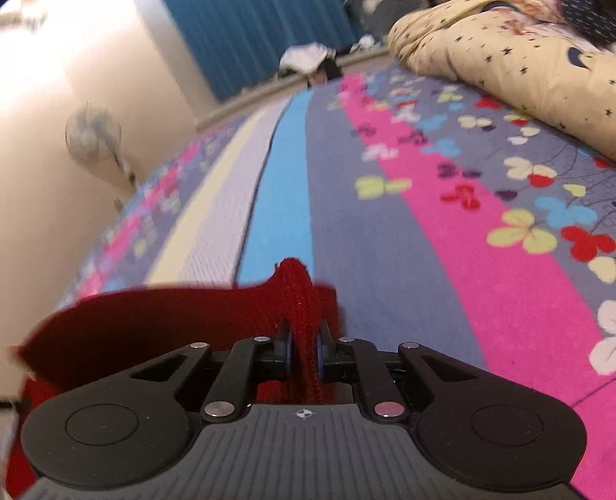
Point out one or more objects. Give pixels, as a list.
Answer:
- cream quilt [512,50]

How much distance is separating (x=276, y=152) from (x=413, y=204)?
0.433 m

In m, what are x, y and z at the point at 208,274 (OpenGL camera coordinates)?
(-0.132, -0.023, -0.377)

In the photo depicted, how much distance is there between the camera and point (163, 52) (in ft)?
4.800

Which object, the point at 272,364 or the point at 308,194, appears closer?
the point at 272,364

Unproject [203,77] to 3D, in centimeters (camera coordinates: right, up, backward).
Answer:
(-89.7, 158.5, -206.2)

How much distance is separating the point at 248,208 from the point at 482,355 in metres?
0.412

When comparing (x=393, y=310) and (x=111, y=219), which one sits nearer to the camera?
(x=393, y=310)

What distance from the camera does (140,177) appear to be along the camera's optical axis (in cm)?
189.4

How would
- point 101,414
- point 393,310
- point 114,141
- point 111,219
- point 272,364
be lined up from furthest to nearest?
point 111,219, point 114,141, point 393,310, point 272,364, point 101,414

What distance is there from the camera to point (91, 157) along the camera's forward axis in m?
1.490

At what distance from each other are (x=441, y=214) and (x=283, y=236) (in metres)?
0.198

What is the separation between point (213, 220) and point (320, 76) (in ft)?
5.060

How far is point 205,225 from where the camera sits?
503mm

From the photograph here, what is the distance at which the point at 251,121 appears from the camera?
1107mm

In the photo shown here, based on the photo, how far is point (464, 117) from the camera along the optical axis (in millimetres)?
467

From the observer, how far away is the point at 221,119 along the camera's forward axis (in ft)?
5.893

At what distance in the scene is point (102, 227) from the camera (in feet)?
5.390
